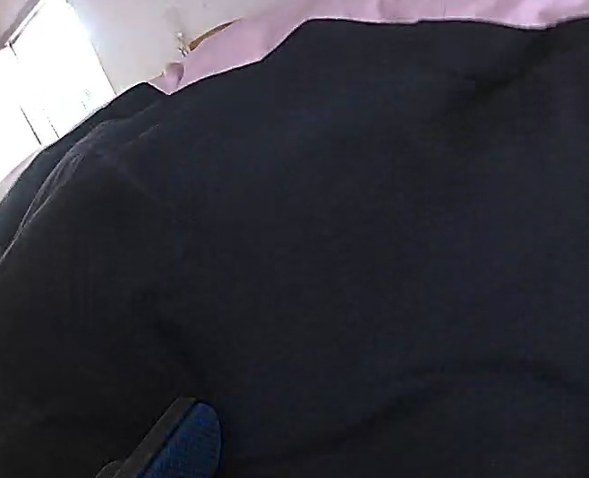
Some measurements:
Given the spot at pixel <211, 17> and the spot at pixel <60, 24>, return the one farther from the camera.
The spot at pixel <60, 24>
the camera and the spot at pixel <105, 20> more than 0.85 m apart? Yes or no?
Yes
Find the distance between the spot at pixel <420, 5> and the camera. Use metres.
Roughly 0.410 m
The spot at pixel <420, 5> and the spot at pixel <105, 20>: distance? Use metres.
Roughly 1.007 m
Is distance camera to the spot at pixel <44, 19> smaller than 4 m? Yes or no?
Yes
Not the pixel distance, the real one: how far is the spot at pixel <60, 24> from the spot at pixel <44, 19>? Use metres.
Roughly 0.121 m
